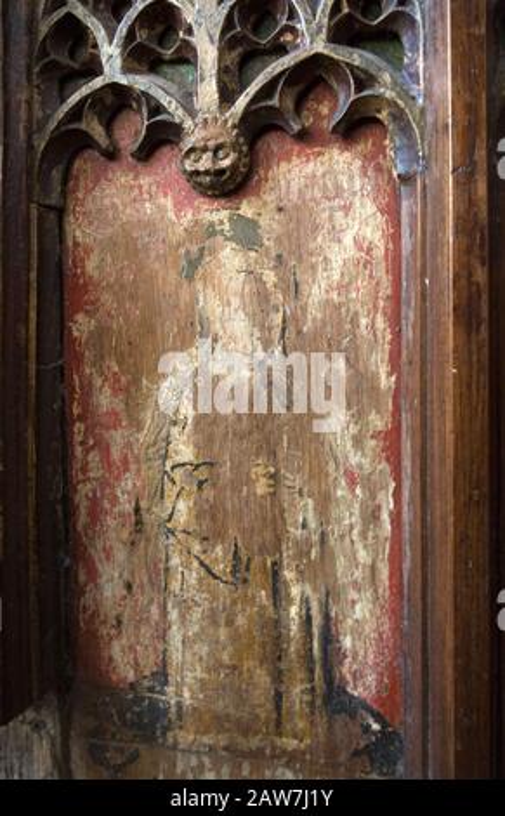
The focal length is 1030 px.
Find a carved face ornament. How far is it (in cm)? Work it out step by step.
Pixel: (216, 157)
Endpoints: (210, 118), (219, 195)
Size in pixels = √((219 − 210)² + (195 − 118)²) = 78 px
Physical size ≈ 7.5 cm
Depth = focal length × physical size / size in pixels = 1030 × 7.5 / 78 = 99.0 cm
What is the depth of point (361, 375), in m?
1.002
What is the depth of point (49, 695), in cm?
107.5
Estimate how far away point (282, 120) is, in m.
1.001
